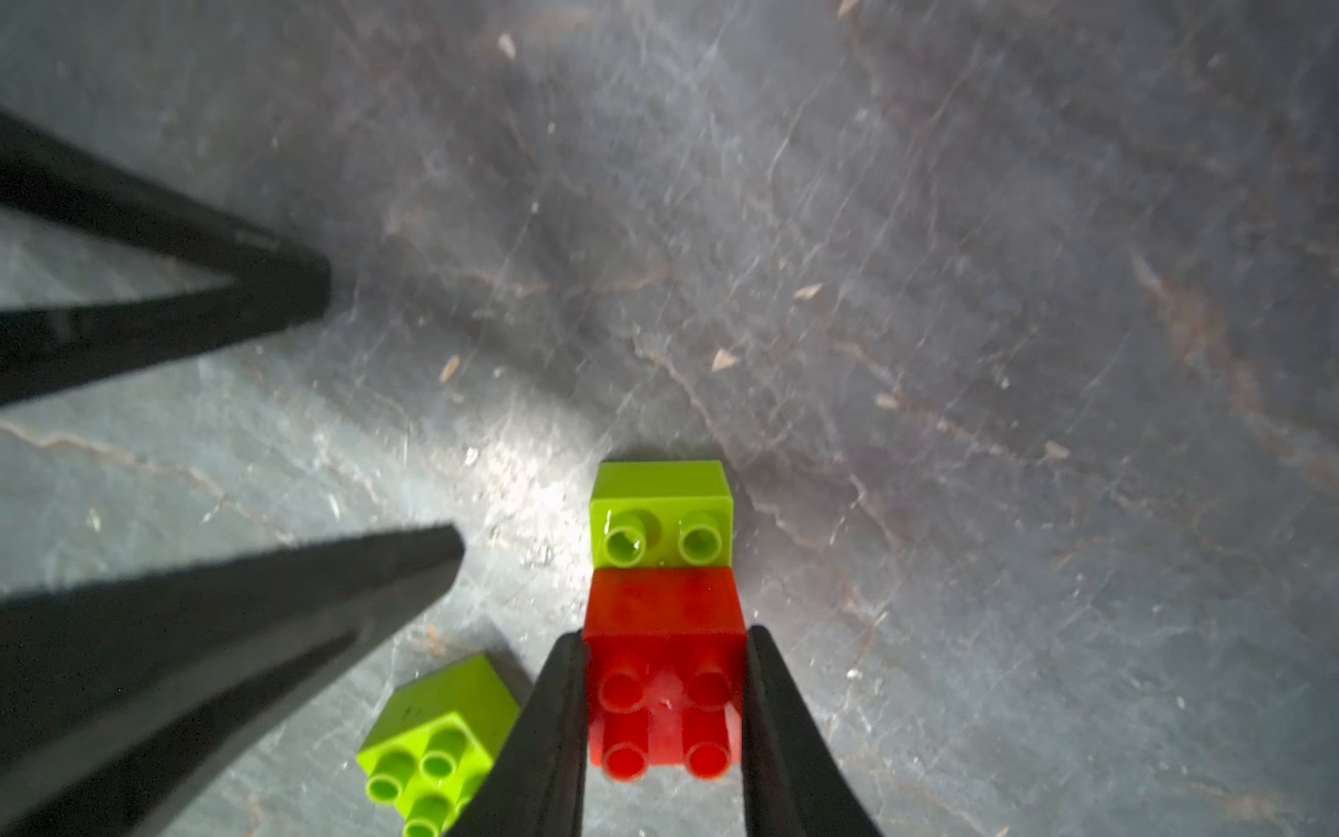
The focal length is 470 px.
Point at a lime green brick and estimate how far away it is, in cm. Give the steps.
Location: (662, 507)
Edge pixels: (591, 516), (732, 513)
Size in the image = √((732 − 591)² + (516 − 513)²) = 141 px
Real size ≈ 3.2 cm
Distance from the camera = focal length × real size / size in the image = 470 × 3.2 / 141 = 10.7 cm
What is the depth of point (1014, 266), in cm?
10.9
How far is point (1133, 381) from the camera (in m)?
0.117
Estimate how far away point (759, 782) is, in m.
0.064
